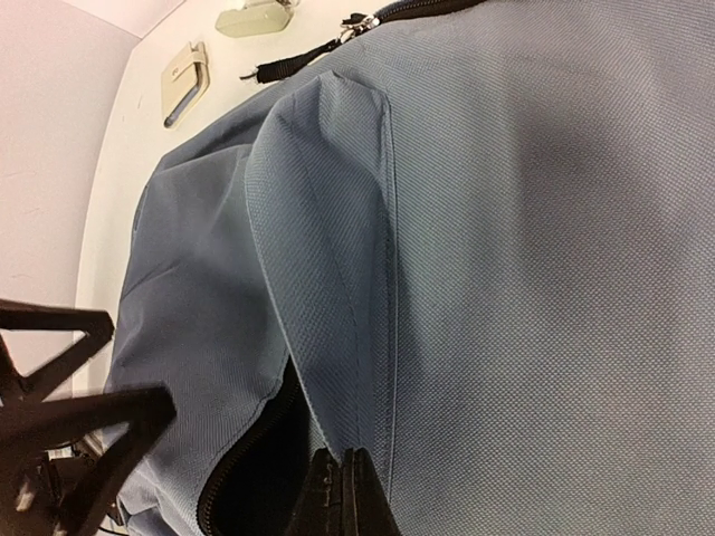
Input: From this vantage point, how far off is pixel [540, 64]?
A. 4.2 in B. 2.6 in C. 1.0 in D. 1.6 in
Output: A. 4.2 in
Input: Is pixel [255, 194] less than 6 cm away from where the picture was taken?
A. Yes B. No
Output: B. No
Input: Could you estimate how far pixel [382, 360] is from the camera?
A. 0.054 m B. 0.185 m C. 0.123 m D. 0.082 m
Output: C. 0.123 m
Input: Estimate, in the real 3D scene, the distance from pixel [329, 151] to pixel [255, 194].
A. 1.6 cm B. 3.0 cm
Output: B. 3.0 cm
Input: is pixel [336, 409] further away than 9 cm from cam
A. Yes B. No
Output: A. Yes
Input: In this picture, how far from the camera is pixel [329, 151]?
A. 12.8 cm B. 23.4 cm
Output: A. 12.8 cm
